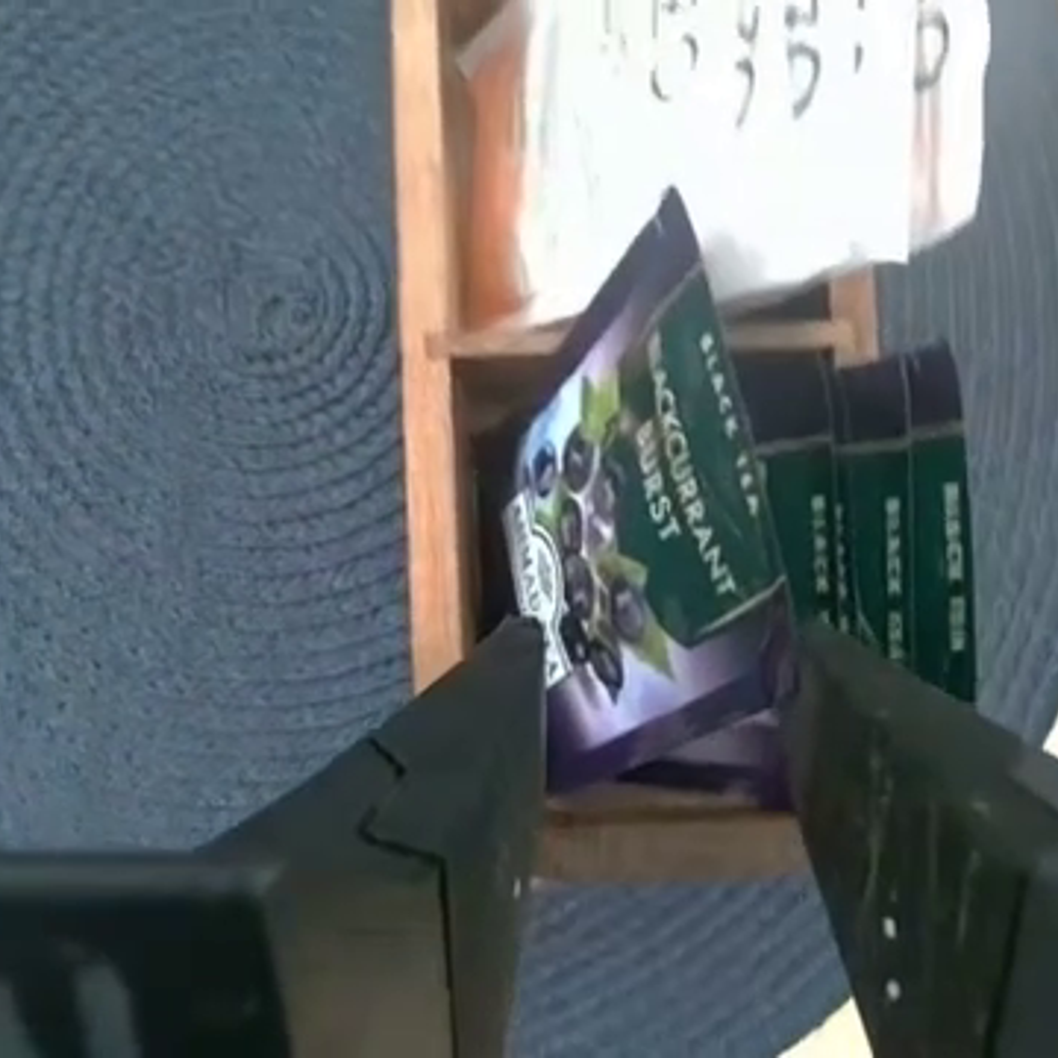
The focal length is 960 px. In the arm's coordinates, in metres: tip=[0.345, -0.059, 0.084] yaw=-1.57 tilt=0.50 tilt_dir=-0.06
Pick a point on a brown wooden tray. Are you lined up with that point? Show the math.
Brown wooden tray: at (424, 442)
Going straight down, the gripper lands at: (606, 675)
Gap right in the picture ~ -0.033 m
Gap up in the picture ~ 0.038 m
Picture right, in the arm's axes = (cos(yaw), sin(yaw)) = (cos(-1.57), sin(-1.57)) = (0.001, -1.000)
Picture up, in the arm's axes = (-sin(yaw), cos(yaw)) = (1.000, 0.001)
Move = gap right * picture right + gap up * picture up = -0.033 * (0.001, -1.000) + 0.038 * (1.000, 0.001) = (0.038, 0.033) m
New position = tip + move = (0.345, -0.059) + (0.038, 0.033) = (0.383, -0.026) m
Length of the move = sqrt(0.038**2 + 0.033**2) = 0.050 m
Lined up (within 0.02 m)? 0.050 >= 0.02, so no
